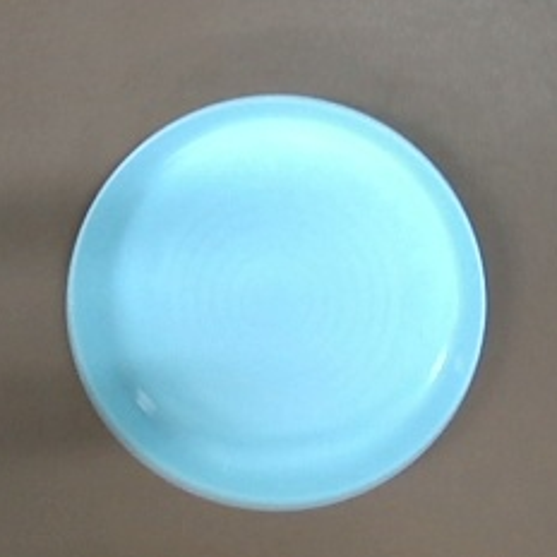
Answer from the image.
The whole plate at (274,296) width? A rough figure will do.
18 cm
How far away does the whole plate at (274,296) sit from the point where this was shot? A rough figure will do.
42 cm
